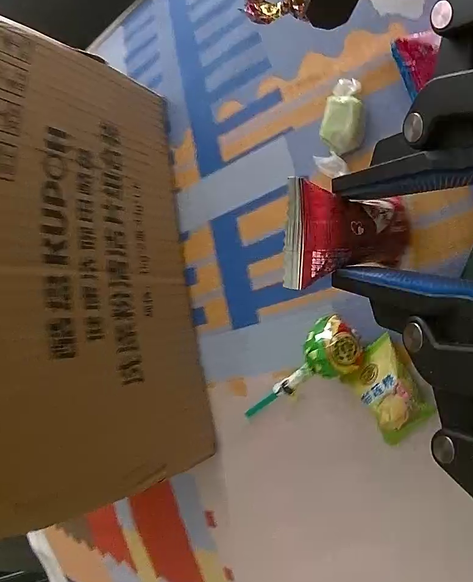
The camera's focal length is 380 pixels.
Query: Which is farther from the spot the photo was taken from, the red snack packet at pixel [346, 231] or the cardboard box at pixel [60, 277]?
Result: the cardboard box
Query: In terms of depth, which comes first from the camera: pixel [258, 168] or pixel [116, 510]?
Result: pixel [258, 168]
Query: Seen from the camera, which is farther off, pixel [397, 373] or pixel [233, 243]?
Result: pixel [233, 243]
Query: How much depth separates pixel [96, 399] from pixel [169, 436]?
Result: 3.0 centimetres
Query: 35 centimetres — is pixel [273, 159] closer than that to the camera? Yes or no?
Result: yes
